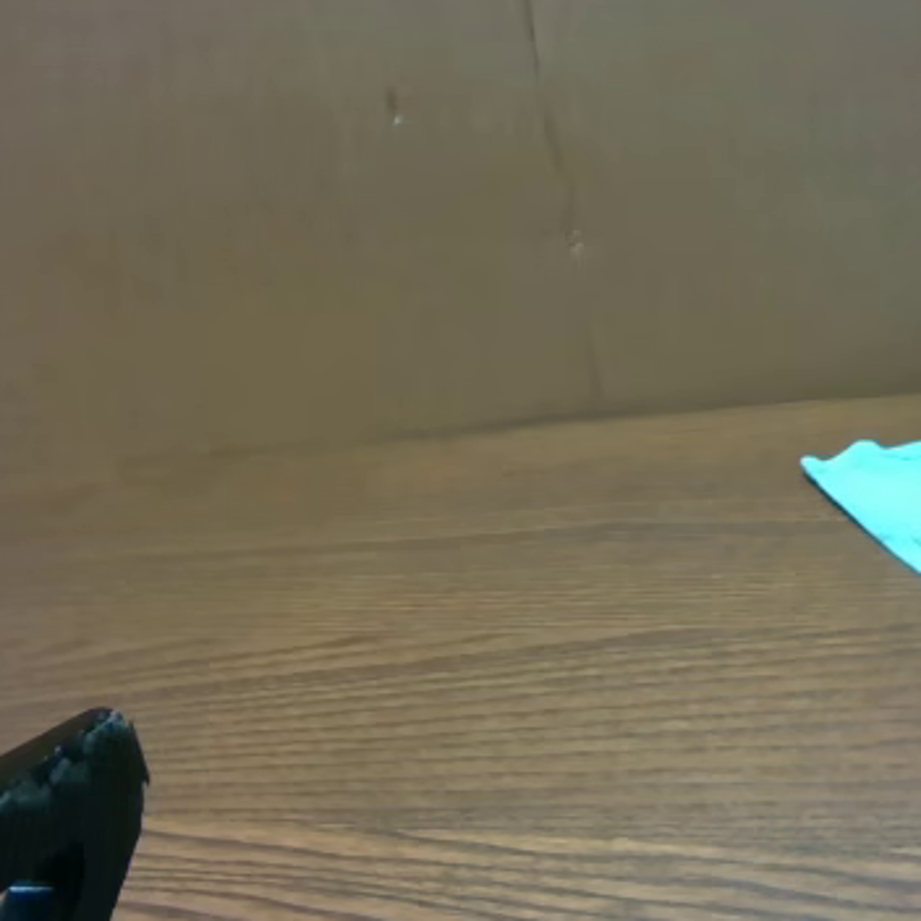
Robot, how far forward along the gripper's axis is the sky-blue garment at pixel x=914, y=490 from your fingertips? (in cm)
Roughly 34.2 centimeters ahead of the tips.
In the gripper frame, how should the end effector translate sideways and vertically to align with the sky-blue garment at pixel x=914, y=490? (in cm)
The gripper should go 20.5 centimeters to the right and 14.4 centimeters down.
